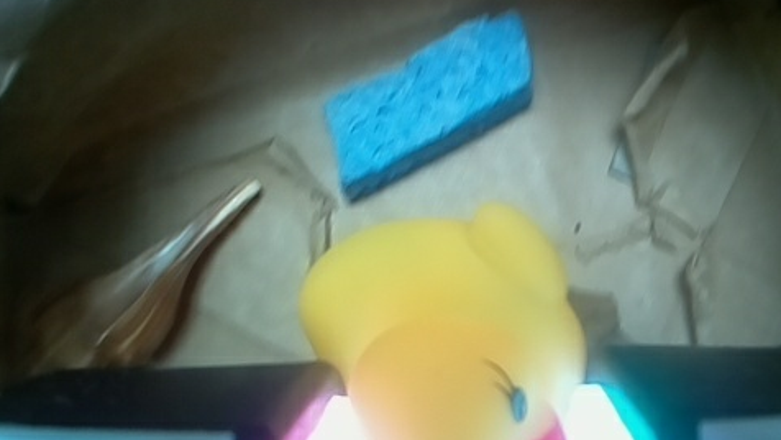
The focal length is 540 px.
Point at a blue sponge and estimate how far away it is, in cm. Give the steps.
Pixel: (463, 84)
Opposite edges: (336, 154), (527, 48)
Size in pixels = sqrt((527 - 336)^2 + (154 - 48)^2) = 218 px
Physical size: about 6.4 cm
Distance from the camera = focal length * physical size / size in pixels = 540 * 6.4 / 218 = 15.9 cm
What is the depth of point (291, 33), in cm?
17.0
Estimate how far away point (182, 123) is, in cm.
17.2
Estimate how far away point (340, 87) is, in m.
0.175
